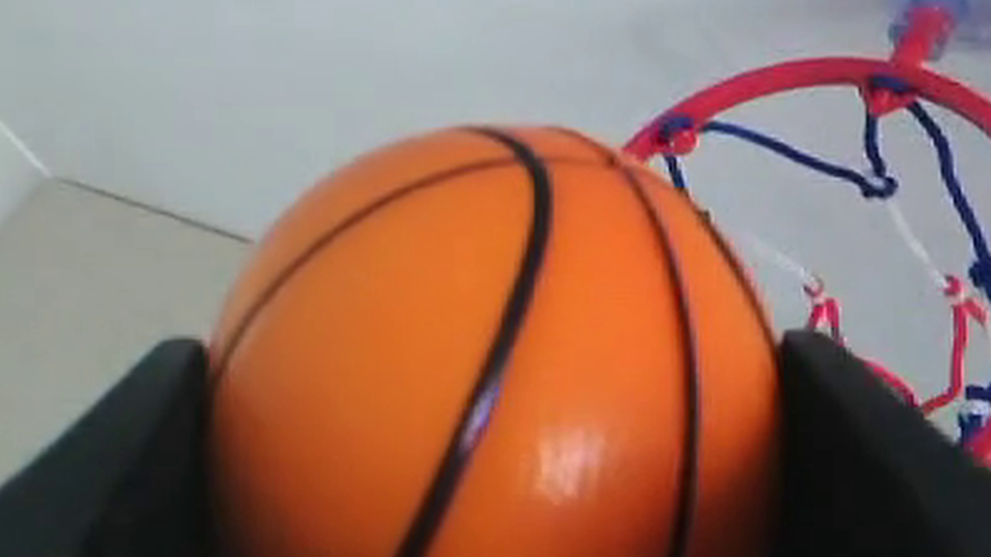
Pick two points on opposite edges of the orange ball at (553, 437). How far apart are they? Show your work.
Physical size ~ 4.7 cm
Endpoints: (210, 437), (777, 437)
Apparent size = 777 - 210 = 567 px
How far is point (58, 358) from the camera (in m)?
0.749
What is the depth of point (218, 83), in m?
0.552
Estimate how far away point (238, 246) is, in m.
0.745
